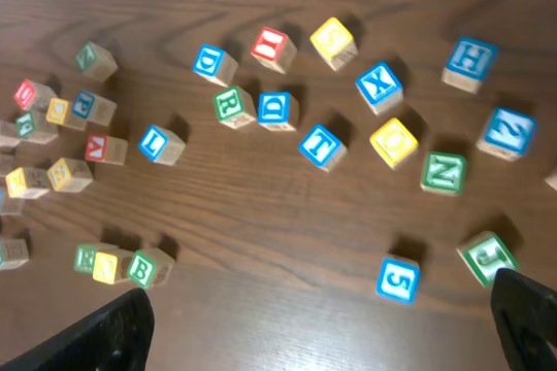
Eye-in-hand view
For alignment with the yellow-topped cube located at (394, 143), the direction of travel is right.
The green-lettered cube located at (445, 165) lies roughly 21 cm from the fingertips.
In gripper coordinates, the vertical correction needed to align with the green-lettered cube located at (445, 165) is 3 cm down.
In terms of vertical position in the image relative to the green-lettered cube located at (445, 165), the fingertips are further down.
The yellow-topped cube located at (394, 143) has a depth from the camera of 28 cm.
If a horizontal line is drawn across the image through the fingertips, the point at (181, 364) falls below it.
